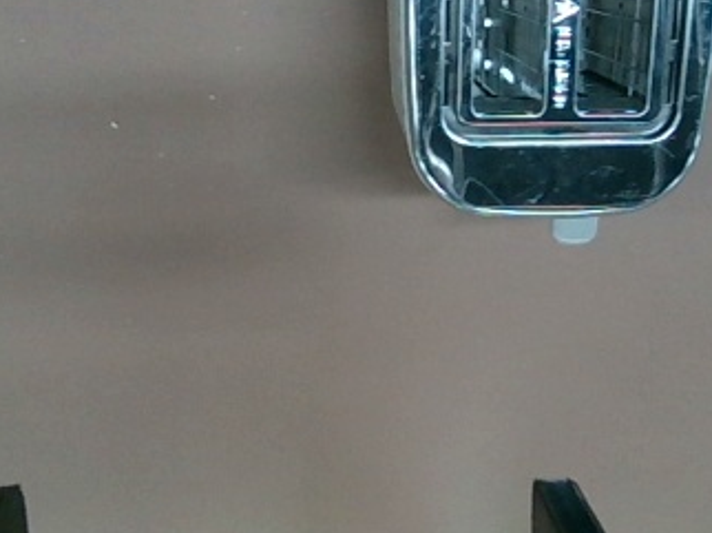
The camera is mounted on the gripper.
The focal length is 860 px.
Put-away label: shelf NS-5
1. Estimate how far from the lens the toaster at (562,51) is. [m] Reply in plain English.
Estimated at 0.419 m.
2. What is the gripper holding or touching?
Nothing.
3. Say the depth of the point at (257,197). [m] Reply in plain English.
Around 0.627 m.
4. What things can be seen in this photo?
A shiny metal toaster on a plain brownish surface, with the dark tips of the gripper at the bottom edge.
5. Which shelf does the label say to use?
Shelf NS-5
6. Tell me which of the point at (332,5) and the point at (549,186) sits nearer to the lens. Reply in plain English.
the point at (549,186)
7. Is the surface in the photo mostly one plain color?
Yes, it is a mostly plain brownish grey.
